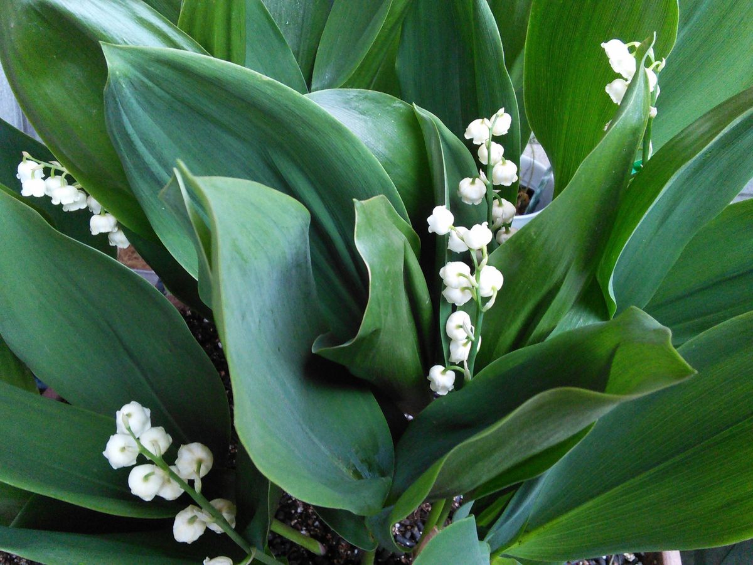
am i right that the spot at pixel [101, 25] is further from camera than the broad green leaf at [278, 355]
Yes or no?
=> yes
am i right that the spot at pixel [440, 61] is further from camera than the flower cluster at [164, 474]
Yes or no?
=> yes
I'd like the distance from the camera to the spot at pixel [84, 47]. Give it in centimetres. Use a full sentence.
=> Relative to the camera, the spot at pixel [84, 47] sits at a depth of 39.8 centimetres.
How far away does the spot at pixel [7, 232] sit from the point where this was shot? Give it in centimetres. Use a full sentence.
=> From the viewpoint of this photo, the spot at pixel [7, 232] is 38.6 centimetres away.
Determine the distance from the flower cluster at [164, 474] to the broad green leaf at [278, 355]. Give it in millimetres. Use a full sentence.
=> Going straight from the flower cluster at [164, 474] to the broad green leaf at [278, 355] covers 79 millimetres.
